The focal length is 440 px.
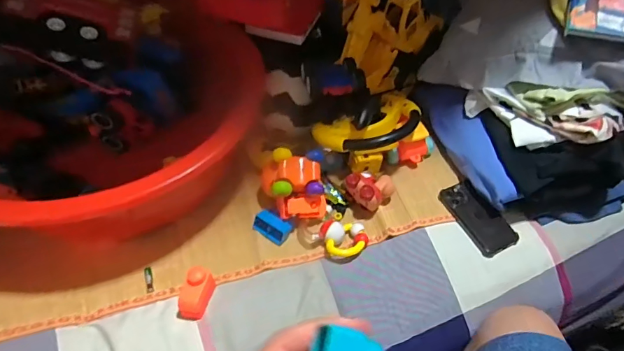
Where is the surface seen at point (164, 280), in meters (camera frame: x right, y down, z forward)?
(-0.226, 0.164, 0.699)

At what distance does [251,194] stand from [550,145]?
517 mm

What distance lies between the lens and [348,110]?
30.15 inches

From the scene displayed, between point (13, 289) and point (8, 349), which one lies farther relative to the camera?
point (13, 289)

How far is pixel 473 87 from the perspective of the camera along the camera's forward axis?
788 millimetres

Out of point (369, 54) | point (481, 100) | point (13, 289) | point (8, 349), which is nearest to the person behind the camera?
point (8, 349)

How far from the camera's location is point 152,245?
29.77 inches

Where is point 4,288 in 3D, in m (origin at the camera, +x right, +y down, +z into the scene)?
(-0.442, 0.167, 0.681)

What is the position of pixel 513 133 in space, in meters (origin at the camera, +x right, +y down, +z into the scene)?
(0.345, -0.073, 0.716)

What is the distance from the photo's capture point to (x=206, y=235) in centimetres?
75.1

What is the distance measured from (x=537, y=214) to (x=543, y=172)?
91 mm

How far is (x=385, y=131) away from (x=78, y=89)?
565 mm

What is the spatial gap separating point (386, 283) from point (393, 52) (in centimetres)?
48.0

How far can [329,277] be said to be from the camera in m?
0.688

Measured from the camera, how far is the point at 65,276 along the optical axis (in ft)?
2.329

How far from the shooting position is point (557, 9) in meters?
0.686

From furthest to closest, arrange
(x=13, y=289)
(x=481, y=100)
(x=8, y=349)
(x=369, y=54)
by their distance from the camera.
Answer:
(x=369, y=54), (x=481, y=100), (x=13, y=289), (x=8, y=349)

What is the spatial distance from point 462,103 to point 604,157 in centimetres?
26.6

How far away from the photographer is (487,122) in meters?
0.772

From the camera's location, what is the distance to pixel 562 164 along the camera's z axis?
0.683m

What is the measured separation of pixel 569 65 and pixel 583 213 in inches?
10.11

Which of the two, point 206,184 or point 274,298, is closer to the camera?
point 274,298
